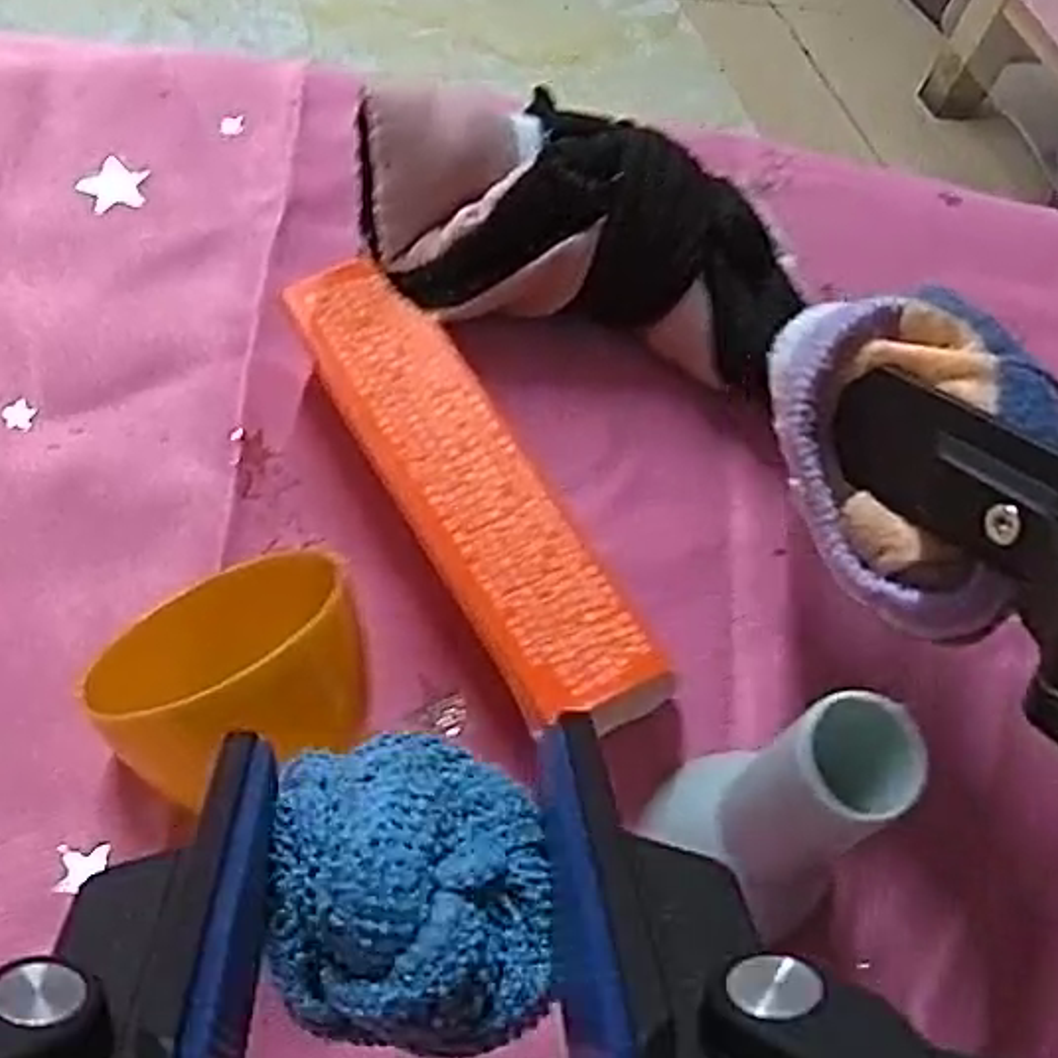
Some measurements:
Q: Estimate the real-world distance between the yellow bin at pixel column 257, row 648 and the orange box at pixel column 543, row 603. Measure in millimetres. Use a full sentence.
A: The distance from the yellow bin at pixel column 257, row 648 to the orange box at pixel column 543, row 603 is 45 mm.
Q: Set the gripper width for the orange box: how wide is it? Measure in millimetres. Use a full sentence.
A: To fit around the orange box, the fingers should spread 23 mm.
